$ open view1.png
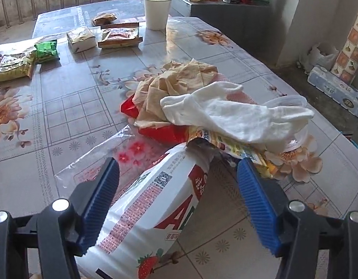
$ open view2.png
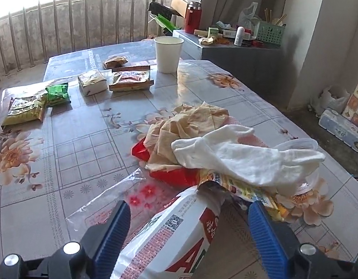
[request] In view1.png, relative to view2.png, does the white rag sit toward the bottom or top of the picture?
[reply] Top
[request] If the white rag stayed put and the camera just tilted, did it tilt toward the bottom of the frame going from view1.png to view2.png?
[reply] No
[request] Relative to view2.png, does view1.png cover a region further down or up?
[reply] Down
